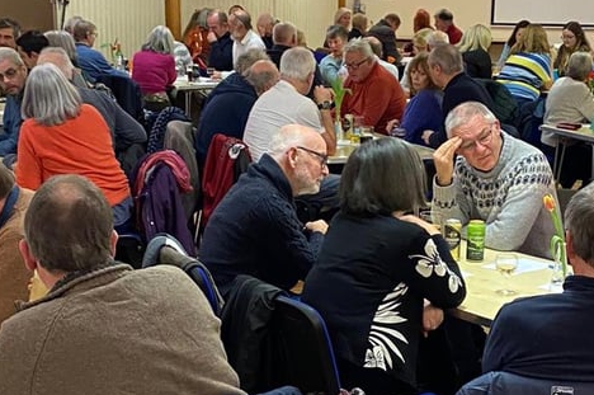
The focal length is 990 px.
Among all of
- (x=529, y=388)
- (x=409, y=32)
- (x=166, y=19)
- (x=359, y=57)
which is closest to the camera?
(x=529, y=388)

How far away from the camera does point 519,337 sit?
219 centimetres

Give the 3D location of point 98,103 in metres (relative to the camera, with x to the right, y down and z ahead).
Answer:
(-1.06, -0.50, 5.35)

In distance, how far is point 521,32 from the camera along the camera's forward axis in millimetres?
8501

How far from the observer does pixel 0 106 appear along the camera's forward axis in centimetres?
683

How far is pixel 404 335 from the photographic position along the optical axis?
293 cm

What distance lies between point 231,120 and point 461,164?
198 centimetres

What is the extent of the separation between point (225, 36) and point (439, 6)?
508 cm

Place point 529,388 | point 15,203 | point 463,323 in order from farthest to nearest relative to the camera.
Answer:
point 463,323
point 15,203
point 529,388

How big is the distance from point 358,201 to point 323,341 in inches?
22.4

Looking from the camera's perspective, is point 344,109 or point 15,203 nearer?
point 15,203

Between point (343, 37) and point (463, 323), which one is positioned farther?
point (343, 37)

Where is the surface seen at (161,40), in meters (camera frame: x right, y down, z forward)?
(-1.13, -1.31, 8.35)

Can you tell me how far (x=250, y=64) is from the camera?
6095mm

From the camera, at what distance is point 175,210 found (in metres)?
4.57

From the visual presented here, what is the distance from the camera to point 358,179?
2.92 meters

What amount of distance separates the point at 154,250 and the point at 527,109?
560 centimetres

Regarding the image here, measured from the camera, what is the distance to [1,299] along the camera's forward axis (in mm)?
2534

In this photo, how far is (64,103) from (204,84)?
4496 millimetres

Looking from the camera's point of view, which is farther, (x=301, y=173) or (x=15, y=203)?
(x=301, y=173)

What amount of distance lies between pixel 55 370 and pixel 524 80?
21.7ft

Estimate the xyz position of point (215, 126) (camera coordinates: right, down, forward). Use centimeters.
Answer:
(-46, -40, 566)

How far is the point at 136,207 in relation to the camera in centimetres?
475
